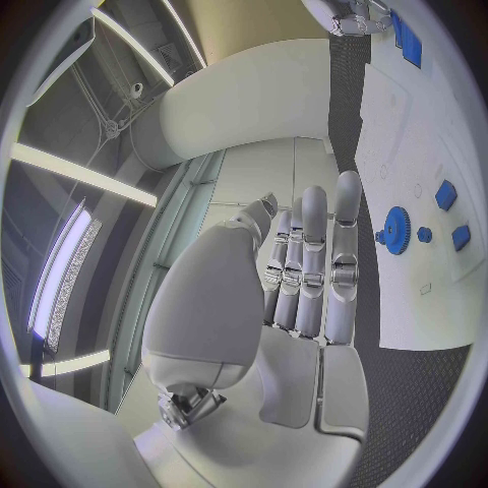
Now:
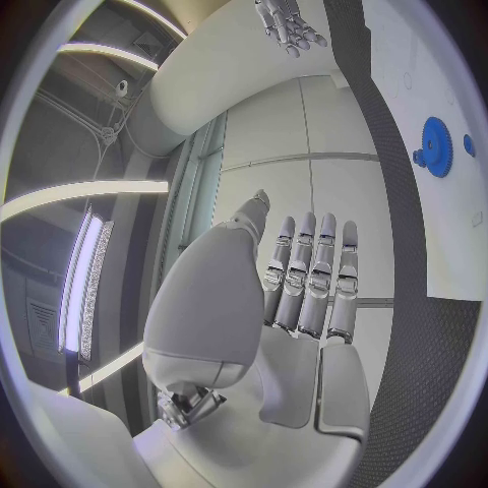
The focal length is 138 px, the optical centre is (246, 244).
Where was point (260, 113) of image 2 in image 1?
[255, 159]
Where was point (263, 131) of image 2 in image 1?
[255, 177]
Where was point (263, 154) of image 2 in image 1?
[251, 198]
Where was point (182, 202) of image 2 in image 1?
[166, 221]
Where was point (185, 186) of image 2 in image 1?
[172, 207]
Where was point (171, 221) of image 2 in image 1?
[152, 236]
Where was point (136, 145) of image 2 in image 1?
[135, 149]
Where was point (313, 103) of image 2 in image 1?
[304, 162]
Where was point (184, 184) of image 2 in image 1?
[171, 204]
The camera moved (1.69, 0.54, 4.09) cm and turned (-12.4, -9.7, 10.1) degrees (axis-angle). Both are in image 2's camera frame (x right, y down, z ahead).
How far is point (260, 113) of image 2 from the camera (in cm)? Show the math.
In image 1: (255, 159)
Lens distortion: too large to triangulate
Depth ~ 122.0 cm
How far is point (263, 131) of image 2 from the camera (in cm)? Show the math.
In image 1: (255, 177)
Lens distortion: too large to triangulate
Depth ~ 117.6 cm
